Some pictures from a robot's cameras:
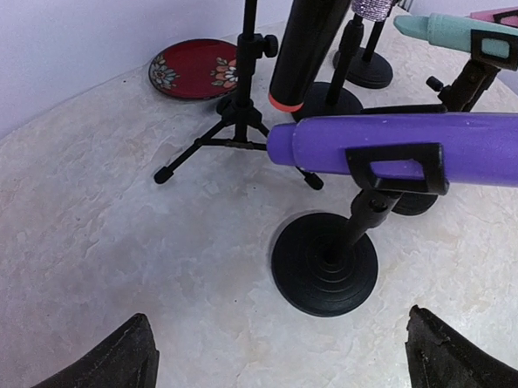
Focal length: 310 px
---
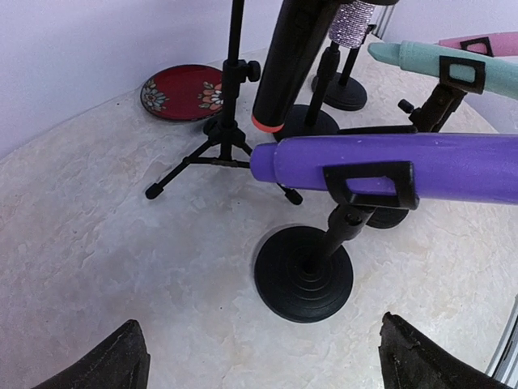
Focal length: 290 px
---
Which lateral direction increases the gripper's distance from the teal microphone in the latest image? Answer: left
